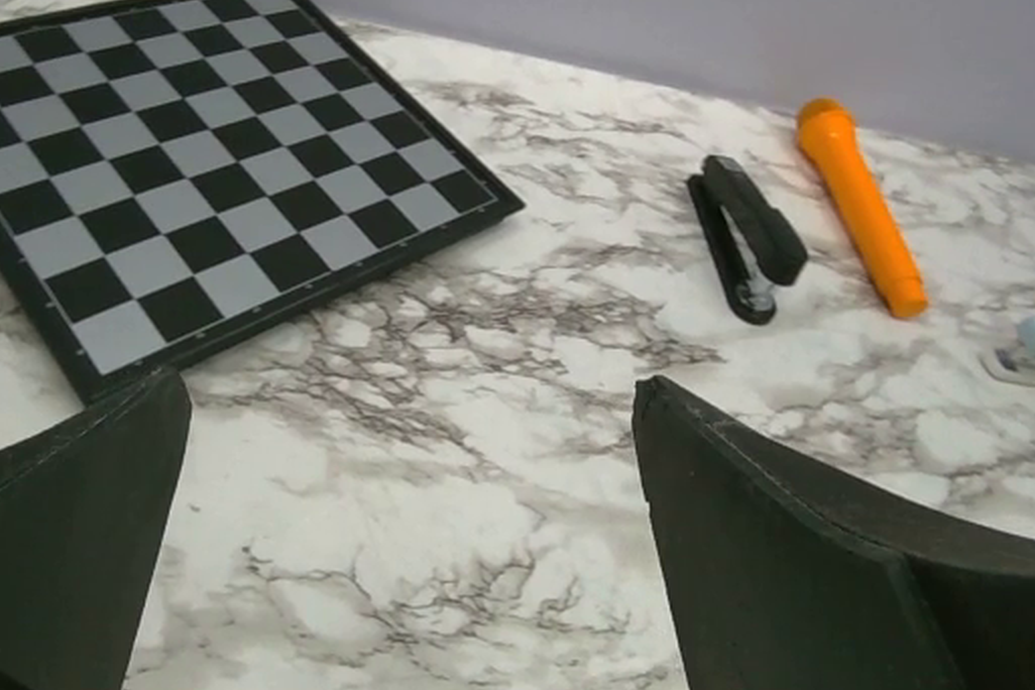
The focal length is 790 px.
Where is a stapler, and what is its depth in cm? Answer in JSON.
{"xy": [729, 202], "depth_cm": 59.6}
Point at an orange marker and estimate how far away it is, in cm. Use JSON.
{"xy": [828, 132], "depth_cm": 70.5}
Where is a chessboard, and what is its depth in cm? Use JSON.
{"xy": [182, 168], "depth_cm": 50.3}
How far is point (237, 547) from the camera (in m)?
0.381
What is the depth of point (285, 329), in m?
0.469
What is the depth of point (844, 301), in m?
0.614
